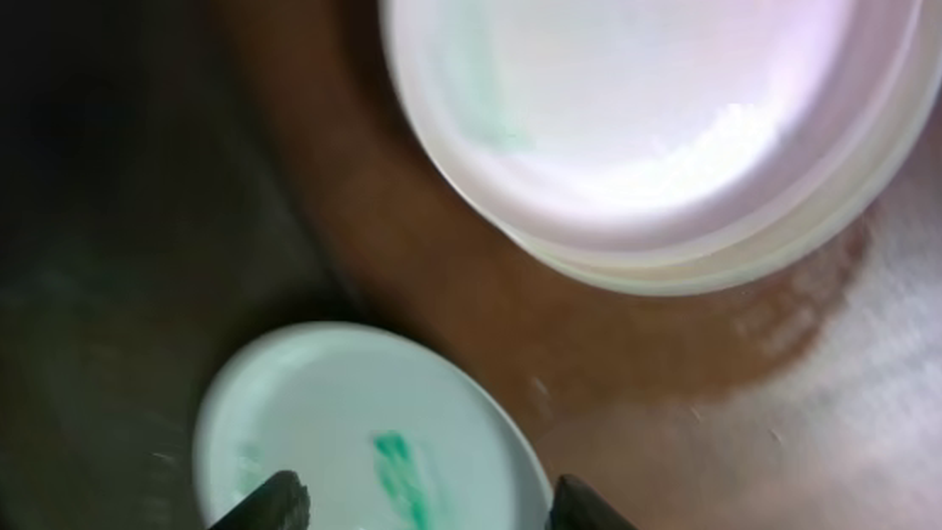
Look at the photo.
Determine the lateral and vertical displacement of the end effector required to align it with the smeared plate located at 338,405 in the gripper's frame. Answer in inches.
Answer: Left: 1.7 inches, then down: 3.5 inches
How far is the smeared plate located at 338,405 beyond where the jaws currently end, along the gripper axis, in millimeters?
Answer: About 154 millimeters
